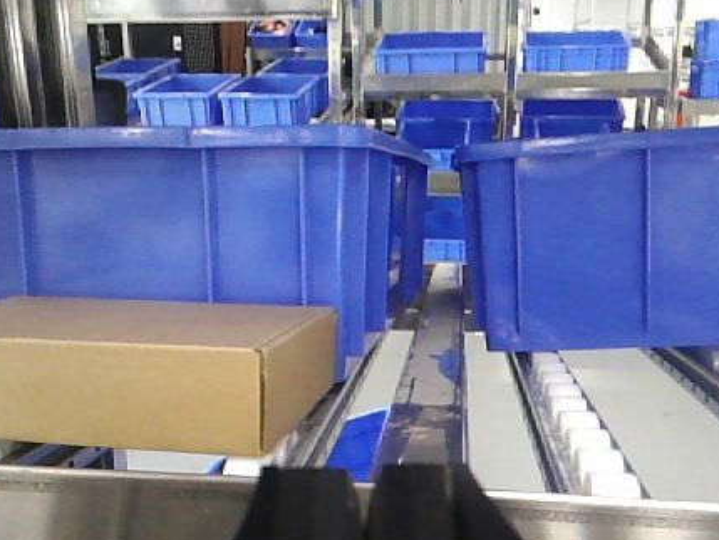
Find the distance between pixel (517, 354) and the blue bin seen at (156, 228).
roughly 32.1 cm
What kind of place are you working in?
It looks like a storage or warehouse area with metal racks.
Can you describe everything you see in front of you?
A closed brown box sits at the lower left, in front of a big blue bin, with another big blue bin to the right. Between and beneath them are metal rails and a row of white rollers. Further back, more blue bins sit on metal racks.
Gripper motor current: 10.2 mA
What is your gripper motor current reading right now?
10.2 mA
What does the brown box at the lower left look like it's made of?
It looks like it's made of cardboard.
